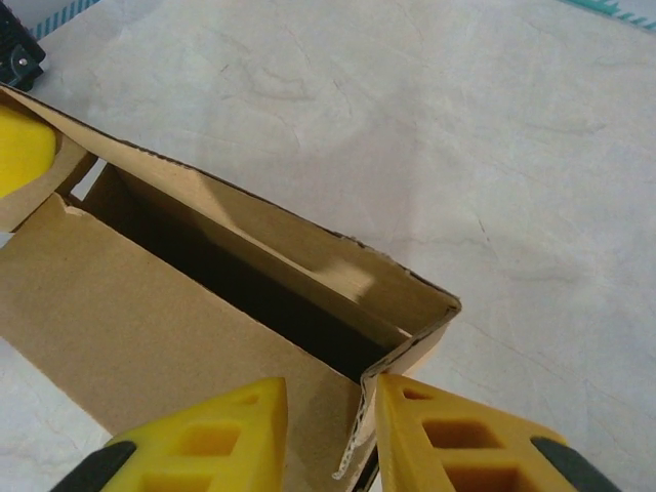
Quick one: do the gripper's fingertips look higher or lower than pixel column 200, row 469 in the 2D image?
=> Higher.
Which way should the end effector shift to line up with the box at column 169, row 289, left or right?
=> left
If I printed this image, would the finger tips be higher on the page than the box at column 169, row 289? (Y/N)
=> N.
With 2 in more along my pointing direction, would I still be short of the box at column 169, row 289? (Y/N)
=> N.
